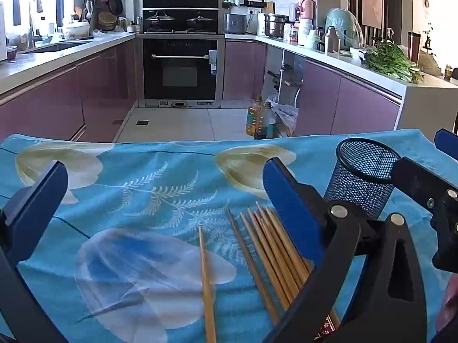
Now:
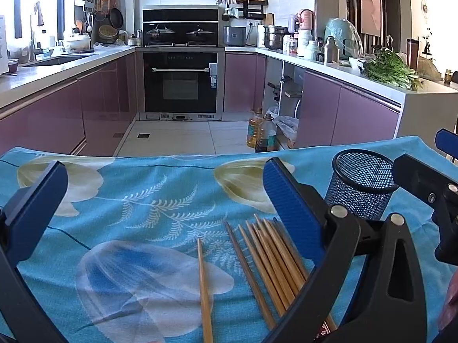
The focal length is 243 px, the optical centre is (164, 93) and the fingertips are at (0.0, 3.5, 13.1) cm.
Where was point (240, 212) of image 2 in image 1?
[241, 200]
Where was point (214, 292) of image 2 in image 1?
[216, 281]
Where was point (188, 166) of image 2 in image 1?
[189, 153]
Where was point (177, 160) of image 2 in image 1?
[177, 146]
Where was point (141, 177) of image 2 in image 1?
[141, 163]
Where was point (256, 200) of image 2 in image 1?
[258, 187]
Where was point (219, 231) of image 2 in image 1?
[220, 218]
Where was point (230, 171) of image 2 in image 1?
[232, 158]
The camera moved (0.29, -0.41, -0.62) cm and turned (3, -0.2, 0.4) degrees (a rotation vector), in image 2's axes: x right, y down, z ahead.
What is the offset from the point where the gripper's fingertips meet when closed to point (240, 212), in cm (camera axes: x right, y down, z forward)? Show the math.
Match in image 1: (241, 200)
Lens distortion: too large to triangulate
Depth by eye ~ 27.0 cm
Right of the camera ~ 9.6 cm
Down from the camera ~ 15.2 cm
Offset = (right, down, depth) - fingertips = (9.6, 15.2, 27.0) - (0.0, 3.5, 13.1) = (9.6, 11.7, 13.9) cm
Between the fingers? no
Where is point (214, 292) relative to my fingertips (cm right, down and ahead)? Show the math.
Match in image 1: (216, 281)
Lens distortion: too large to triangulate
Depth by eye ~ 16.2 cm
Right of the camera ~ 4.5 cm
Down from the camera ~ 18.2 cm
Offset = (right, down, depth) - fingertips = (4.5, 18.2, 16.2) - (0.0, 3.5, 13.1) = (4.5, 14.7, 3.1) cm
Between the fingers? no
